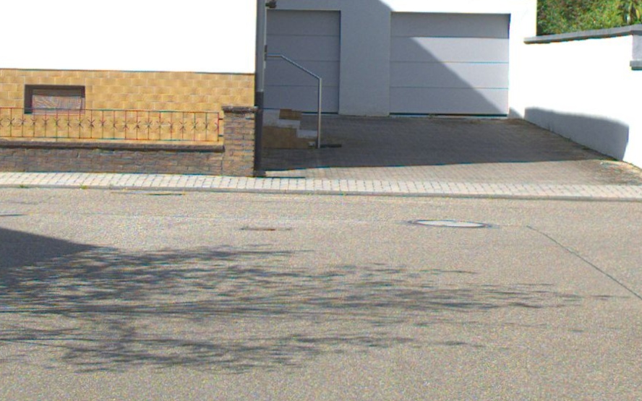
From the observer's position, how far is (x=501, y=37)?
51170mm

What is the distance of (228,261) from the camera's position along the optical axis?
18.6 metres

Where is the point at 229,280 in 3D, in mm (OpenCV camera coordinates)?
(-629, 550, 17053)

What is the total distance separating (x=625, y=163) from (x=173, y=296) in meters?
19.4

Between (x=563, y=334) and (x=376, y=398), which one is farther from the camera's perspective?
(x=563, y=334)

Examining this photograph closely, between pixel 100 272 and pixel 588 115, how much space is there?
2643 centimetres

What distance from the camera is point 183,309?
15186 millimetres

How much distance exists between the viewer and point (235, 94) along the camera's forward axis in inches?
1255

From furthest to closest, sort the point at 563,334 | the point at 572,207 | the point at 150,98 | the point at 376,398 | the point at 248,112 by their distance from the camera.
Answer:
the point at 150,98 > the point at 248,112 > the point at 572,207 > the point at 563,334 > the point at 376,398

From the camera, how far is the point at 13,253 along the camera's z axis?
1888 cm

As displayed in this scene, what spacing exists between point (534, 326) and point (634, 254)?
558 cm

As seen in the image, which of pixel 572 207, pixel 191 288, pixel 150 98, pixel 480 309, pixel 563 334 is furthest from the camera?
pixel 150 98

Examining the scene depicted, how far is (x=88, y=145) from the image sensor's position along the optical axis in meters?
29.9

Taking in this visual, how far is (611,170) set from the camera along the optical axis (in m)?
32.9

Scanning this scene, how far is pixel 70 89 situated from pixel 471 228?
1074 centimetres

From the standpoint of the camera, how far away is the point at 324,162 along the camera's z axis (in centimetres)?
3348

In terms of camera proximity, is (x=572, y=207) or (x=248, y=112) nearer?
(x=572, y=207)

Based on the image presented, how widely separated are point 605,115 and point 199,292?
25080mm

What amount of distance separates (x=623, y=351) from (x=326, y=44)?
3781 cm

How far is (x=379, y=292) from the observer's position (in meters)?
16.3

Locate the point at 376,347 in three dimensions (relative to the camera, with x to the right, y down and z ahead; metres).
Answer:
(0.30, 0.79, 13.37)

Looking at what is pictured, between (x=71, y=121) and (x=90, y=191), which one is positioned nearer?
(x=90, y=191)

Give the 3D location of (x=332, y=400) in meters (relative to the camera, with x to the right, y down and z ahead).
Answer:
(0.05, 0.90, 11.23)
